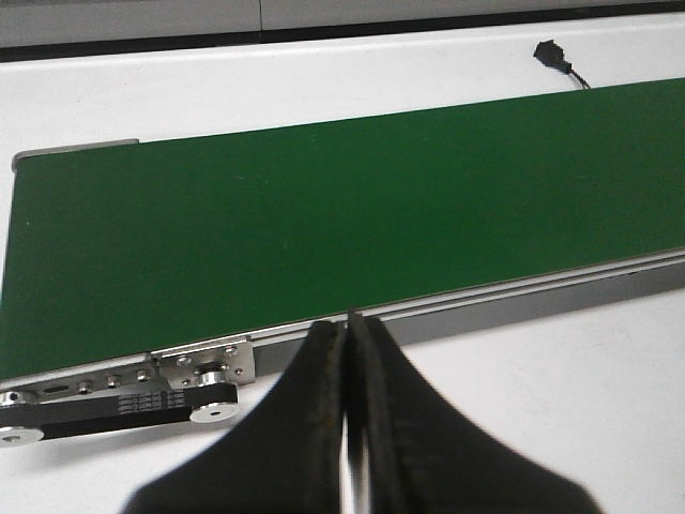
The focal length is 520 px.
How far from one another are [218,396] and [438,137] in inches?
9.04

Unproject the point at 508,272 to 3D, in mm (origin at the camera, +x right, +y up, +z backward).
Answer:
(102, -24, -323)

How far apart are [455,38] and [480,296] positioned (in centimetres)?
35.0

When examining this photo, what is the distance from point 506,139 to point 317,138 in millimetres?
139

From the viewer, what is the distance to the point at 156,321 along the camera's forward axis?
0.945 ft

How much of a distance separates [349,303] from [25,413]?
0.171 metres

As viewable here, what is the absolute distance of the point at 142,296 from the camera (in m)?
0.296

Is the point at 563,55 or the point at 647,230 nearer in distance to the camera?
the point at 647,230

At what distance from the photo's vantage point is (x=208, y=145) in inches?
14.20

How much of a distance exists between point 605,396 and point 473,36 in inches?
15.25

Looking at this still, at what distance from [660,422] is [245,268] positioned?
0.945ft

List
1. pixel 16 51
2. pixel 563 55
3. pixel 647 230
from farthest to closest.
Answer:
pixel 563 55
pixel 16 51
pixel 647 230

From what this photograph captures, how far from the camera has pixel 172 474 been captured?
6.1 cm

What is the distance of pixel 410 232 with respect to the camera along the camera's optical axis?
0.334 meters

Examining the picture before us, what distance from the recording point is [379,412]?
0.079 metres

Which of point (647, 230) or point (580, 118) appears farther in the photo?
point (580, 118)

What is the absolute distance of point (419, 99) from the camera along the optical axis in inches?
20.04

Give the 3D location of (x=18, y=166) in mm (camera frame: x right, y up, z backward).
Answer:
(-207, 43, -338)

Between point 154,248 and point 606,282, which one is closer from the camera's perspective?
point 154,248

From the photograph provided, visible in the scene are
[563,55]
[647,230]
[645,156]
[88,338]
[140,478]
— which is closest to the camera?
[88,338]

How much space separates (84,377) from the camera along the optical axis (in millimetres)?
271

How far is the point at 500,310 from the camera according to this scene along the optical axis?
35.8 cm

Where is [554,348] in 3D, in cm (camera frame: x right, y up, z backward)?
(14.9, -8.1, -37.2)
